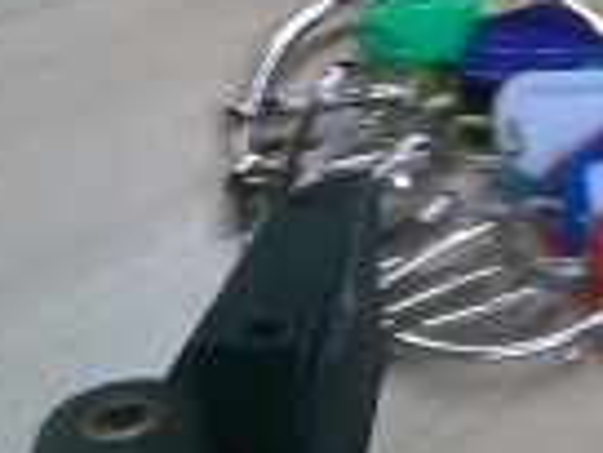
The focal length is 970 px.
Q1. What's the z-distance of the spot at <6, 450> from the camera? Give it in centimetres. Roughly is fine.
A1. The camera sees the spot at <6, 450> at a depth of 15 cm.

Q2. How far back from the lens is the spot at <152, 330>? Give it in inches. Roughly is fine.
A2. The spot at <152, 330> lies at roughly 6 in from the camera.

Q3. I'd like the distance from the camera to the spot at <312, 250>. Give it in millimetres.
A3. The camera sees the spot at <312, 250> at a depth of 90 mm.

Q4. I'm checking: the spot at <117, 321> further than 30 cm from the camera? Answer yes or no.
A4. no

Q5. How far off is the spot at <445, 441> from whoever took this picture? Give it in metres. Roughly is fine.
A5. The estimated depth of the spot at <445, 441> from the camera is 0.16 m.

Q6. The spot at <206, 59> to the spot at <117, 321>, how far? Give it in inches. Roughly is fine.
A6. The actual distance between the spot at <206, 59> and the spot at <117, 321> is close to 2 in.

